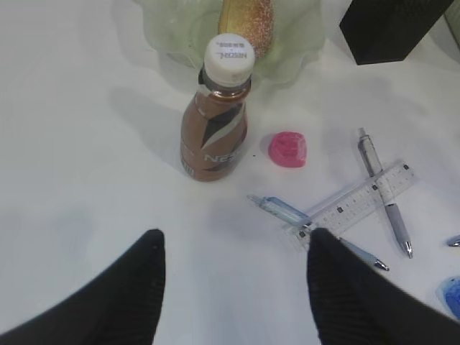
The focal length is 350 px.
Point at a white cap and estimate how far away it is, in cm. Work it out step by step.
Pixel: (228, 57)
Endpoints: (222, 85), (236, 35)
Span in pixels = √((236 - 222)² + (85 - 35)²) = 52 px
Actual span ≈ 3.4 cm
Distance from the camera = focal length · actual span / span in pixels = 350 · 3.4 / 52 = 22.9 cm
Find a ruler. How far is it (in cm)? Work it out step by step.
Pixel: (346, 208)
Endpoints: (344, 192), (360, 220)
Span in pixels = √((360 - 344)² + (220 - 192)²) = 32 px
Actual span ≈ 3.2 cm
Distance from the camera = focal length · actual span / span in pixels = 350 · 3.2 / 32 = 35.0 cm
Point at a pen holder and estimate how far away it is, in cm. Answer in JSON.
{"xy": [382, 30], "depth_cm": 41.5}
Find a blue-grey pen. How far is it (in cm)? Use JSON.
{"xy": [366, 147], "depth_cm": 40.3}
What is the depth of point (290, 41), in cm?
43.1
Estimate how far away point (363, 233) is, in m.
0.365
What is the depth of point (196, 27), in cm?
44.6
